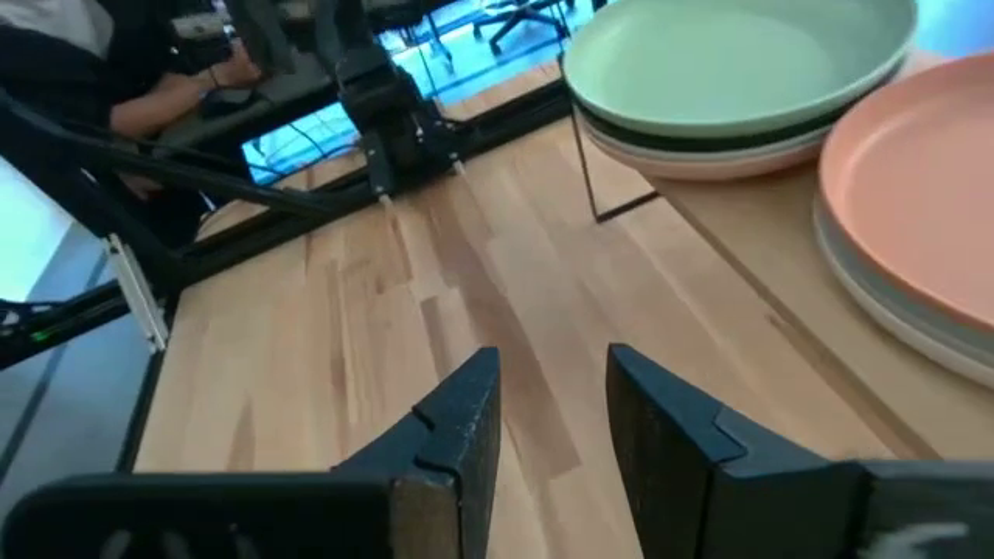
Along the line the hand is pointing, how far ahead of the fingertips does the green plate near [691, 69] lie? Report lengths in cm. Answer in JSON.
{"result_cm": 27.2}
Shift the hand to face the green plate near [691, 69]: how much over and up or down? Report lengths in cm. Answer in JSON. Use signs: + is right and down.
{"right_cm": 11.4, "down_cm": -7.1}
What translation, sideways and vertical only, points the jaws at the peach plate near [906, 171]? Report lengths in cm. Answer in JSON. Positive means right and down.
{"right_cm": 17.9, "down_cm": -2.1}
